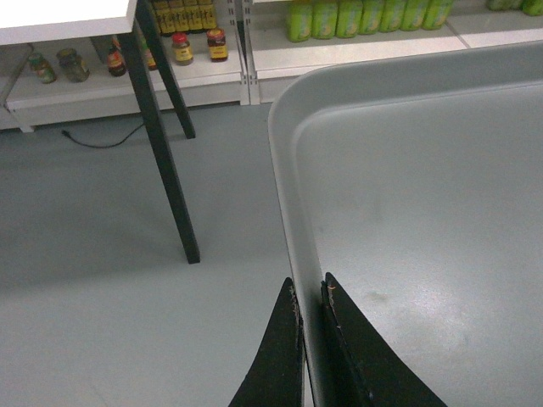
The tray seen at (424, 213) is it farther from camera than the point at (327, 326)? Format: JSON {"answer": true}
